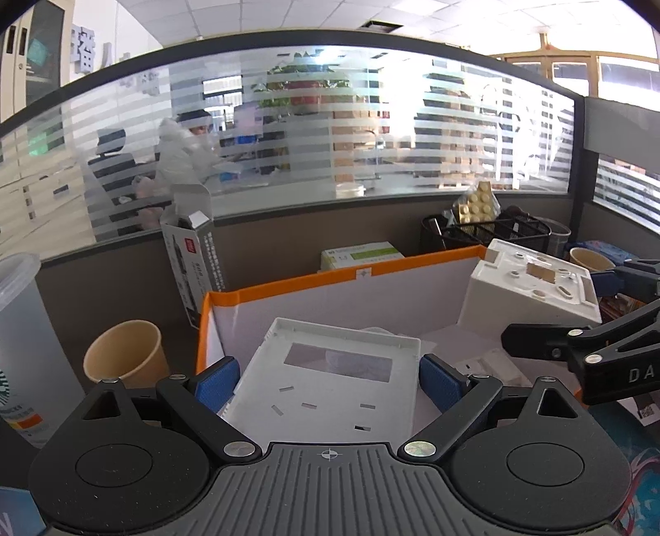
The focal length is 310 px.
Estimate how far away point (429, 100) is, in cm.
33.6
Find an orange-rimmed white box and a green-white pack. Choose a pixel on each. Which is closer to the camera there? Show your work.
Orange-rimmed white box: pixel (297, 284), depth ≈ 26.4 cm
Green-white pack: pixel (361, 254), depth ≈ 38.1 cm
Compare the depths: 26.4 < 38.1
Closer: orange-rimmed white box
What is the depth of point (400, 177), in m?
0.38
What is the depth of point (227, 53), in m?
0.26
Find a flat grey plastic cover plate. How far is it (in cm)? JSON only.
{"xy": [330, 388], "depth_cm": 13.8}
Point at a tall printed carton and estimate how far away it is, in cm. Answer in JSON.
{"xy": [193, 264], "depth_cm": 29.7}
